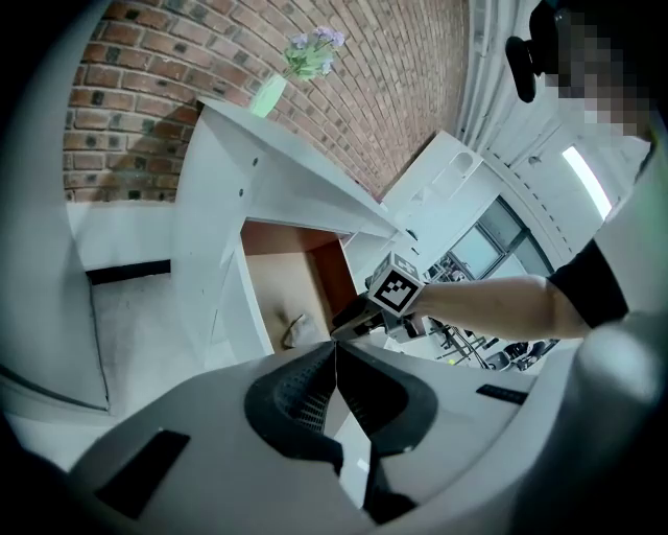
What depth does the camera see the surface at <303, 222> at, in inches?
approx. 9.6 inches

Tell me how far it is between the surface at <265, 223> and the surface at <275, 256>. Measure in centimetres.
approx. 18.5 centimetres

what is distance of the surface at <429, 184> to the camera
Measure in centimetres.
approx. 151.5 centimetres

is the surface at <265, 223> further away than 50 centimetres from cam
no

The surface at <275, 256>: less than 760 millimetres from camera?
yes

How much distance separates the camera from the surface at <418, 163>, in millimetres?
approx. 1516 millimetres

